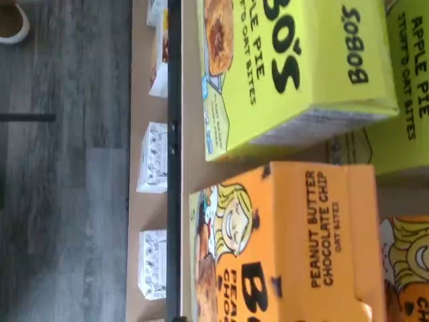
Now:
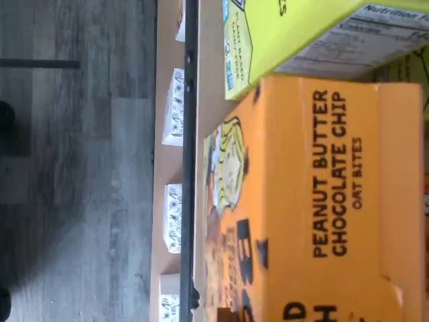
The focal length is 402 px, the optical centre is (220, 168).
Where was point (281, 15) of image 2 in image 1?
[252, 104]
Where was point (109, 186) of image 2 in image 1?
[83, 234]
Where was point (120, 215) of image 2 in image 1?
[94, 263]
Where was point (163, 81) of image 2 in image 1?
[138, 132]
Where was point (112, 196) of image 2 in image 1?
[86, 244]
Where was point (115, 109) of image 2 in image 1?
[90, 158]
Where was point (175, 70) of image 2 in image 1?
[151, 123]
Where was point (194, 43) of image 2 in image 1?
[178, 114]
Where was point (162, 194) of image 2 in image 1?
[137, 241]
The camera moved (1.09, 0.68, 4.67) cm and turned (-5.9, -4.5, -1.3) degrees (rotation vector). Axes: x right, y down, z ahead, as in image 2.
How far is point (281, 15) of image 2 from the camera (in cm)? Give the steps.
Match in image 1: (252, 104)
Lens distortion: small
Without the rotation = (252, 104) rotated by (5.9, 4.5, 1.3) degrees = (287, 61)
Disparity in y = 61 - 15 = 46 px
Pixels from centre = 61 - 168 = -107 px
Depth = (focal length × move down - pixels from centre × move ahead) / disparity = (402 × 0.68 - (-107) × 4.67) / 46 = (273.36 - (-499.69)) / 46 = 773.05 / 46 = 16.8 cm
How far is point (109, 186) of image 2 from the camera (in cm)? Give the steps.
Match in image 1: (83, 234)
Lens distortion: small
Without the rotation = (83, 234) rotated by (5.9, 4.5, 1.3) degrees = (118, 188)
Disparity in x = 118 - 109 = 9 px, too small to triangulate
Depth by eye ≈ 94.4 cm
